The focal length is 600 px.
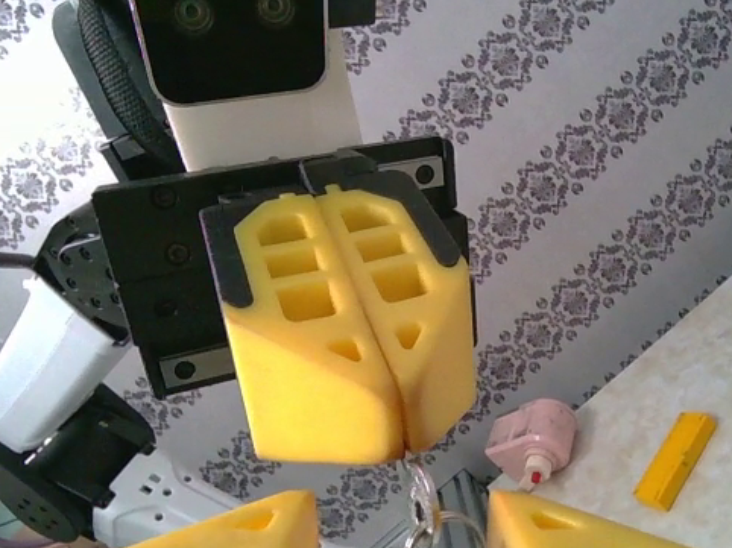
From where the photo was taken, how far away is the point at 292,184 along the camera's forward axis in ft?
0.533

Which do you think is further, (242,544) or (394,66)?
(394,66)

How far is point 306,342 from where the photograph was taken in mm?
108

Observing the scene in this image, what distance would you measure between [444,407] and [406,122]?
0.594 metres

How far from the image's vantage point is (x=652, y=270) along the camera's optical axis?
0.704 metres

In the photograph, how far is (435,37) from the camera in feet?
2.143

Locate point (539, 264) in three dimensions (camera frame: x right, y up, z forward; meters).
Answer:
(0.208, 0.011, 0.704)

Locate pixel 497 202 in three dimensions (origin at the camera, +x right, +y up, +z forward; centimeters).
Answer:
(15.3, 8.3, 68.9)

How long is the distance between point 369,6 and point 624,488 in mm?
502

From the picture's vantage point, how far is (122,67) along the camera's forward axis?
0.215 metres

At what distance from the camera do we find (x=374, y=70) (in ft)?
2.167

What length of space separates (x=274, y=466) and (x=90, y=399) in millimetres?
355

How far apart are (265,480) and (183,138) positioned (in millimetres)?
666

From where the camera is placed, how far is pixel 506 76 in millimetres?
661

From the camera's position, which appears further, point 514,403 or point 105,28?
point 514,403

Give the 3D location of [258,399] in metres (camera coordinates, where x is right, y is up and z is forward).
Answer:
(-0.020, -0.024, 0.115)

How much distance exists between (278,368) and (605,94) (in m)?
0.662

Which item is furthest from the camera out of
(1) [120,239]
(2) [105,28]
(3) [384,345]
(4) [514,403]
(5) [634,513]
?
(4) [514,403]

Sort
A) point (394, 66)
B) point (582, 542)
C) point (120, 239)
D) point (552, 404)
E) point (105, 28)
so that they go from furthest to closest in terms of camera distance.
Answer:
point (394, 66), point (552, 404), point (105, 28), point (120, 239), point (582, 542)

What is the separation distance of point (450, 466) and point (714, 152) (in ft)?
1.634

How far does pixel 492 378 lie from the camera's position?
28.89 inches

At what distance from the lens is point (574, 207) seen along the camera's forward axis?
690mm

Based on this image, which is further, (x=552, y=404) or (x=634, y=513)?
(x=552, y=404)
